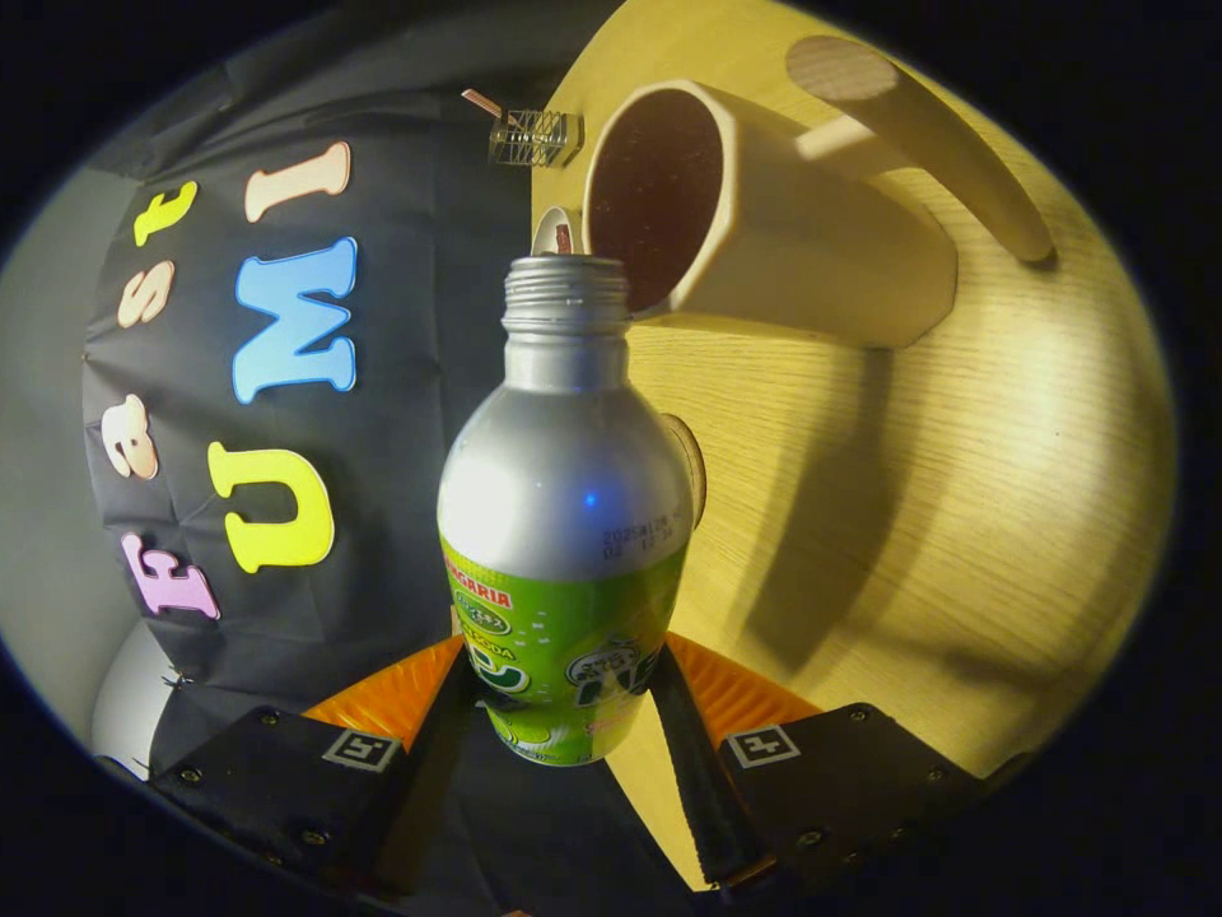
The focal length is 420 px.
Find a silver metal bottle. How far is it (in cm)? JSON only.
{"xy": [565, 484], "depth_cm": 7.8}
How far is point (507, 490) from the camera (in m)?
0.080
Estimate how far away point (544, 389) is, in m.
0.083
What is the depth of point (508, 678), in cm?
10.2
